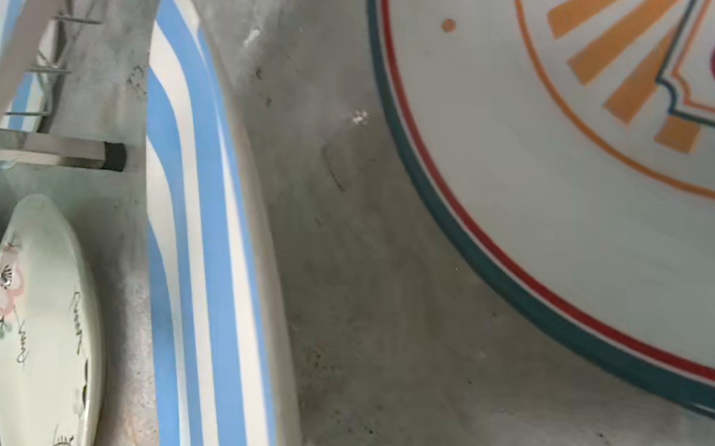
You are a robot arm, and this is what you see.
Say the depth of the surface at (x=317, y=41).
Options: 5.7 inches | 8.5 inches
8.5 inches

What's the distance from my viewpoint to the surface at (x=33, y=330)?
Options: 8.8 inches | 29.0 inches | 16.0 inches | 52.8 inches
16.0 inches

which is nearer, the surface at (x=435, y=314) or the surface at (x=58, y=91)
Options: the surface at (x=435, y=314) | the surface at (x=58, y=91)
the surface at (x=435, y=314)

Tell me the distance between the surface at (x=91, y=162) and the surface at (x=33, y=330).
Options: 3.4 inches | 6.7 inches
6.7 inches

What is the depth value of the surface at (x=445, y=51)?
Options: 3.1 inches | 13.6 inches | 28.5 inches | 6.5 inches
6.5 inches

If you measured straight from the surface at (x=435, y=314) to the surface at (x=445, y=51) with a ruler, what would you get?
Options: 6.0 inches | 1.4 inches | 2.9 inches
2.9 inches

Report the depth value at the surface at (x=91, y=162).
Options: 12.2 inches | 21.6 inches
12.2 inches

